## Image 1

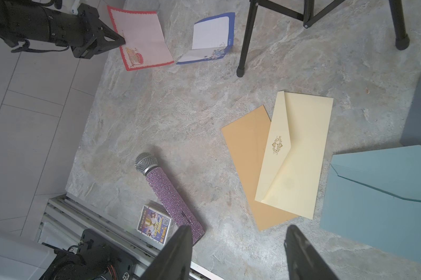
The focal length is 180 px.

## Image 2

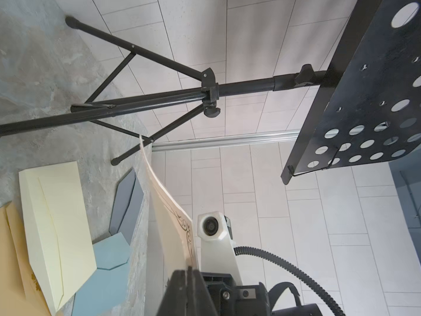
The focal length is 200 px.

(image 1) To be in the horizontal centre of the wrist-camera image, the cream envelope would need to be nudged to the left.
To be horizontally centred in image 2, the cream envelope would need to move right.
